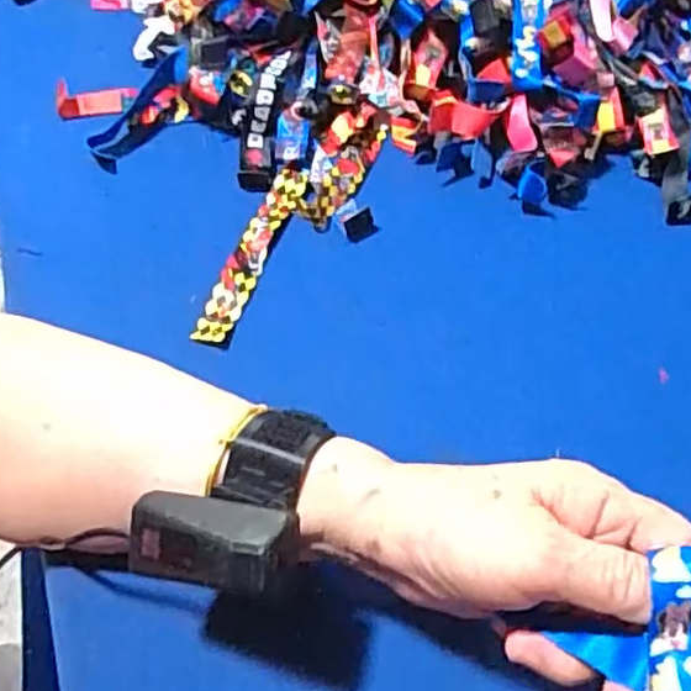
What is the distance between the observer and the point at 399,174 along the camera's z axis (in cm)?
51.6

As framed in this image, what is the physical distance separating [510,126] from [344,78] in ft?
0.380

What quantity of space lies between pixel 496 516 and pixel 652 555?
0.060 meters

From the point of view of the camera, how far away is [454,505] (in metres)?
0.305

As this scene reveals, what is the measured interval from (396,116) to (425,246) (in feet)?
0.312

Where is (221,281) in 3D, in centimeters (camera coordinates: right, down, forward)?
(-7.2, -3.8, 47.2)

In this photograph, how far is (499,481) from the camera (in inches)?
11.98

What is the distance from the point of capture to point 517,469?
309 mm

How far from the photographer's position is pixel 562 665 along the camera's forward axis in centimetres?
30.3

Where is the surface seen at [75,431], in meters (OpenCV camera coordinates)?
(-0.116, 0.037, 0.358)

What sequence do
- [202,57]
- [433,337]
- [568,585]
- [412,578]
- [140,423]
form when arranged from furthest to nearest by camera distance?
[202,57], [433,337], [140,423], [412,578], [568,585]

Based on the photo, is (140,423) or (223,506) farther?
(140,423)

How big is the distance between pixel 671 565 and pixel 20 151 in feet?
1.539

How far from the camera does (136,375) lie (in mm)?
376

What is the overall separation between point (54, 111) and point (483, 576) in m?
0.437

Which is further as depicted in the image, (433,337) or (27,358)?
(433,337)

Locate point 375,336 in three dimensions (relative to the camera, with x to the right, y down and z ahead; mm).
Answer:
(19, -6, 468)

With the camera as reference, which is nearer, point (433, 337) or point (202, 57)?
point (433, 337)

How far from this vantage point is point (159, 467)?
34.7cm

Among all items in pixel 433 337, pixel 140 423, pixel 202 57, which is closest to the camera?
pixel 140 423

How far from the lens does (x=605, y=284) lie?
0.477 meters

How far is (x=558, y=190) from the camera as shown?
49.3 cm

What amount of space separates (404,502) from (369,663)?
0.338 ft
